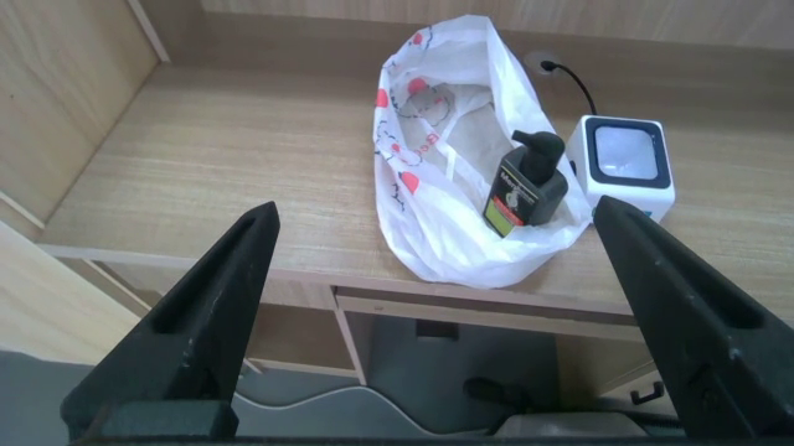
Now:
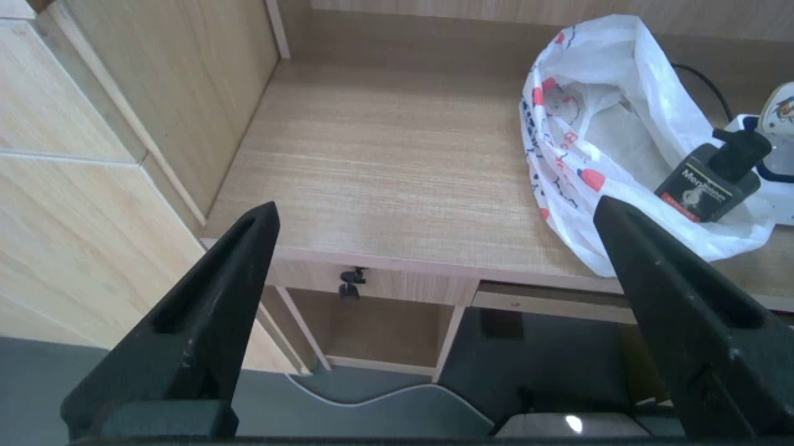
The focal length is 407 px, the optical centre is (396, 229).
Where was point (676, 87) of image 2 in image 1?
[520, 88]
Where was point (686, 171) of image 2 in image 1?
[503, 174]
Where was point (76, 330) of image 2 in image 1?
out of view
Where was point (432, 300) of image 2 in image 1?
[298, 304]
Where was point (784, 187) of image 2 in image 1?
[616, 189]
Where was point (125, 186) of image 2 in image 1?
out of view
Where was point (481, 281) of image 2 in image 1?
[332, 286]
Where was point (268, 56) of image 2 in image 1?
[143, 59]
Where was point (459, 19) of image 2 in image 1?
[350, 20]
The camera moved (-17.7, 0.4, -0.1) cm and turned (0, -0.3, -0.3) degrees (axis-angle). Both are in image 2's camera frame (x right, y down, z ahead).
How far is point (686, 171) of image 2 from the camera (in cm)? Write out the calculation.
In image 1: (503, 174)
Lens distortion: small
Corrected for the turn = (503, 174) rotated by (0, 0.3, 0.3) degrees = (506, 174)
Parallax in x = 506 − 686 = -180 px
Pixels from centre = 506 − 396 = 110 px
Depth = (focal length × move right − pixels from centre × move ahead) / parallax = (407 × (-17.7) − 110 × (-0.1)) / (-180) = (-7203.9 − (-11)) / (-180) = -7192.9 / (-180) = 40.0 cm
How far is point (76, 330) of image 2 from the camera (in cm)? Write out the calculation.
In image 1: out of view, so can't triangulate
Depth by eye ≈ 81.9 cm
